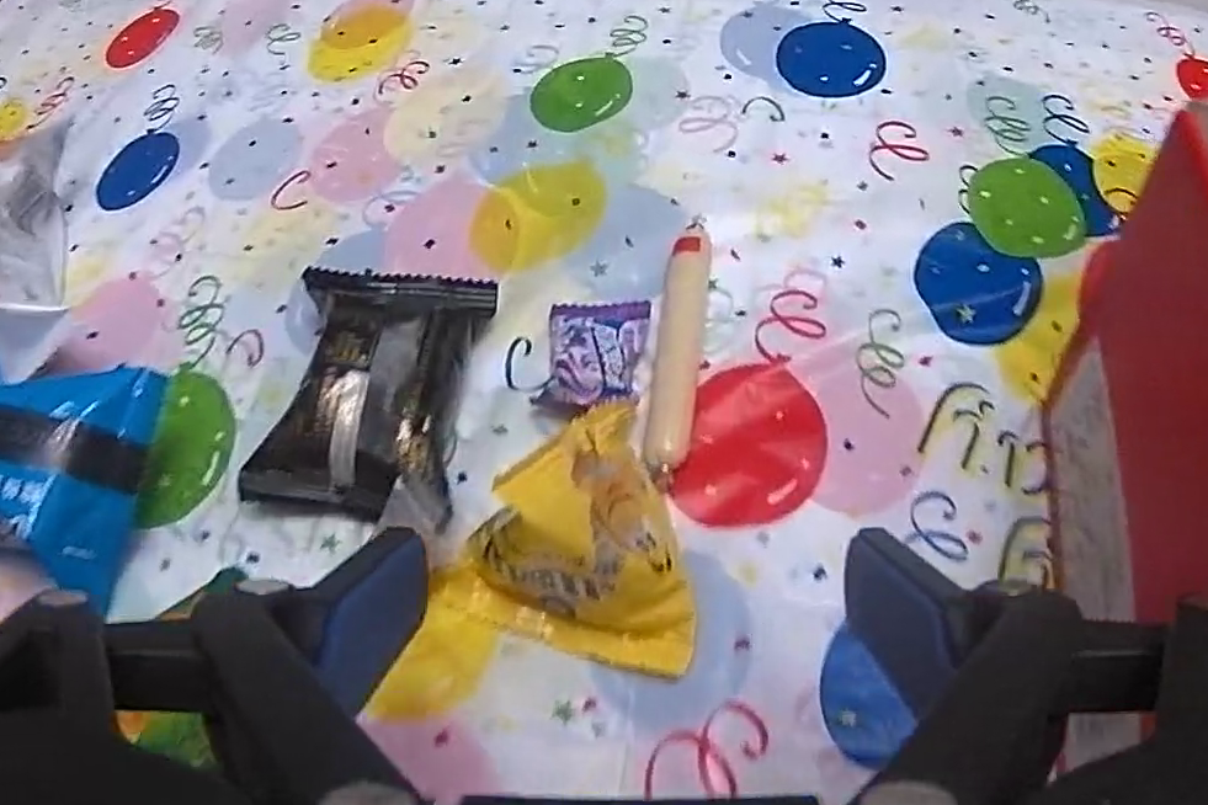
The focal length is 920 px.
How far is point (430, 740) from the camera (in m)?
0.192
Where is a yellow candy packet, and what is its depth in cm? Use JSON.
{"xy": [576, 566], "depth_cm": 19.0}
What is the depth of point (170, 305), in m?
0.278
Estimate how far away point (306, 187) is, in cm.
31.1
